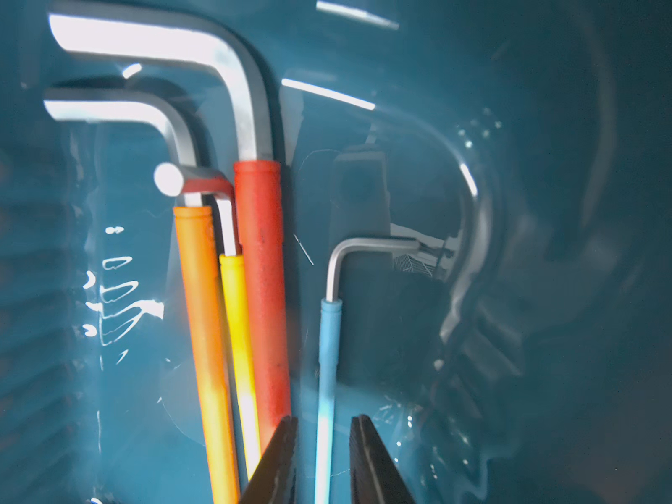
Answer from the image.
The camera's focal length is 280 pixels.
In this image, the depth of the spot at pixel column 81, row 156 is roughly 0.09m.
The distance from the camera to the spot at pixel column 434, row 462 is 0.11m.
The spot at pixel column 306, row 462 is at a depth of 0.12m.
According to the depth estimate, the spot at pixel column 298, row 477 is 0.12m from the camera.
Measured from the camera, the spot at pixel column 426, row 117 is 0.08m away.
